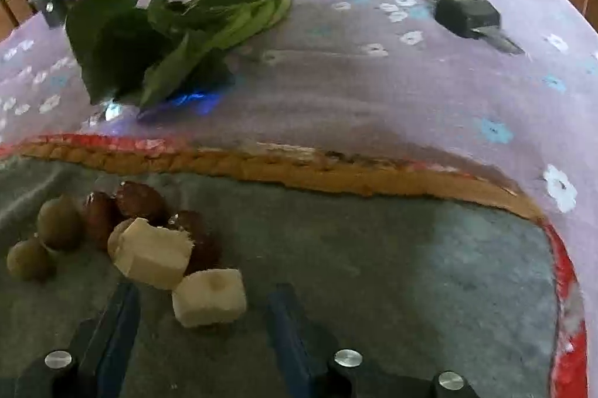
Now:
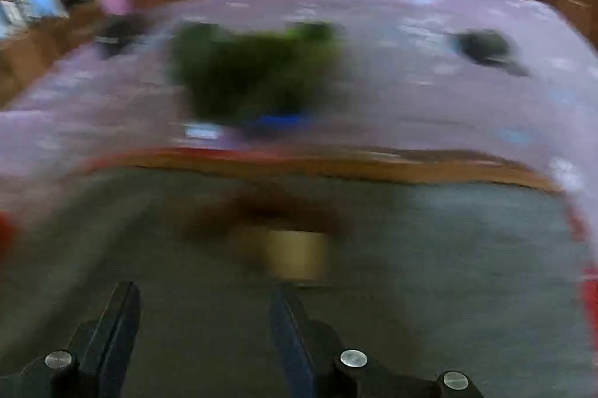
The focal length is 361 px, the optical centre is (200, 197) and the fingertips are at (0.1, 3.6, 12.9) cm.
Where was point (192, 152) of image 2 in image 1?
[81, 140]
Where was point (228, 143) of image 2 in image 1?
[129, 128]
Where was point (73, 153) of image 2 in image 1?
out of view
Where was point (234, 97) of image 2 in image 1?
[148, 72]
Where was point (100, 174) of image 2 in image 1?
out of view
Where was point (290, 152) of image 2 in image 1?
[191, 142]
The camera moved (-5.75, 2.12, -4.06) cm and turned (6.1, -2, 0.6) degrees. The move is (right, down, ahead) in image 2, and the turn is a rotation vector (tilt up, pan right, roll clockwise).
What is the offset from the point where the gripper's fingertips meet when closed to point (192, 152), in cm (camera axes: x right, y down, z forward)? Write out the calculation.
In image 1: (81, 140)
Lens distortion: small
Corrected for the turn = (81, 140) rotated by (-6.1, 2, -0.6) degrees = (96, 180)
Parallax in x = 96 - 192 = -96 px
Pixels from centre = 96 - 200 = -104 px
Depth = (focal length · move right - pixels from centre · move ahead) / parallax = (361 · (-5.75) - (-104) · (-4.06)) / (-96) = (-2075.75 - 422.24) / (-96) = -2497.99 / (-96) = 26.0 cm
Right of the camera = (x - centre x) · depth / focal length = (192 - 200) · 26.0 / 361 = -0.6 cm
Down from the camera = (y - centre y) · depth / focal length = (152 - 197) · 26.0 / 361 = -3.2 cm
Offset = (right, down, depth) - fingertips = (-0.6, -3.2, 26.0) - (0.1, 3.6, 12.9) = (-0.7, -6.8, 13.1) cm
If I closed now, would that point be between the fingertips? no
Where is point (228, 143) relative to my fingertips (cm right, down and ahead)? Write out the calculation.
In image 1: (129, 128)
Lens distortion: small
Corrected for the turn = (129, 128) rotated by (-6.1, 2, -0.6) degrees = (142, 168)
Parallax in x = 142 - 228 = -86 px
Pixels from centre = 142 - 200 = -58 px
Depth = (focal length · move right - pixels from centre · move ahead) / parallax = (361 · (-5.75) - (-58) · (-4.06)) / (-86) = (-2075.75 - 235.48) / (-86) = -2311.23 / (-86) = 26.9 cm
Right of the camera = (x - centre x) · depth / focal length = (228 - 200) · 26.9 / 361 = 2.1 cm
Down from the camera = (y - centre y) · depth / focal length = (143 - 197) · 26.9 / 361 = -4.0 cm
Offset = (right, down, depth) - fingertips = (2.1, -4.0, 26.9) - (0.1, 3.6, 12.9) = (2.0, -7.6, 14.0) cm
If I closed now, would that point be between the fingertips? no
